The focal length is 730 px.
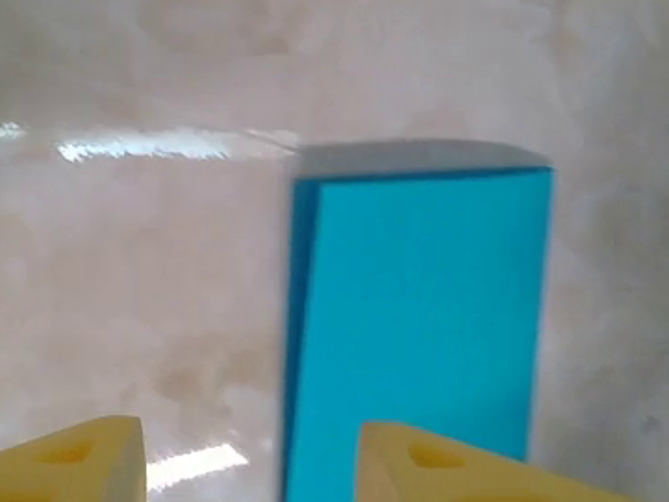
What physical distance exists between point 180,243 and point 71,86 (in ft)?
0.130

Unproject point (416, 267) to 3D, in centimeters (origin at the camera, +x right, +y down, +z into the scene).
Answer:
(2.1, 0.4, 19.3)

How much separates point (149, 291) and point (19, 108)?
0.045 meters

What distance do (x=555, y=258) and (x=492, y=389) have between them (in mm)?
46

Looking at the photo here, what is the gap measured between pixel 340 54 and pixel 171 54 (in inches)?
1.69

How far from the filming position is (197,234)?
0.498ft

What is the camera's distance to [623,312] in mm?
268

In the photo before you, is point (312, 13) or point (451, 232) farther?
point (451, 232)

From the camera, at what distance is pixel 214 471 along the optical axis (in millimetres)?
169

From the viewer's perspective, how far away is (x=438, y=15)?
18.2 centimetres

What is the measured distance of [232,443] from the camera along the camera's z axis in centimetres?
17.0

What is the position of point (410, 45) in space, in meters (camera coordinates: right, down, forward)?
(0.018, -0.050, 0.178)

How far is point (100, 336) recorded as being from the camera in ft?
0.469

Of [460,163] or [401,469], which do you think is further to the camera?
[460,163]

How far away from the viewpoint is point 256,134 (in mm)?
156

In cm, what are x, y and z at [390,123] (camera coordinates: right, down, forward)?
(1.3, -3.1, 17.9)

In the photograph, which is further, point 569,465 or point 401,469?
point 569,465

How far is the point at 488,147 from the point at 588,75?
4.8 centimetres

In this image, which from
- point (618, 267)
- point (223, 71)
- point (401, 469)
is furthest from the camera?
point (618, 267)

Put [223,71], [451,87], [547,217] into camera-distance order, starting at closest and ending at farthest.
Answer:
[223,71], [451,87], [547,217]

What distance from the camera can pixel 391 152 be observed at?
0.182m

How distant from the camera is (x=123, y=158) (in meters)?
0.138

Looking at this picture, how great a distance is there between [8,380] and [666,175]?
0.228m
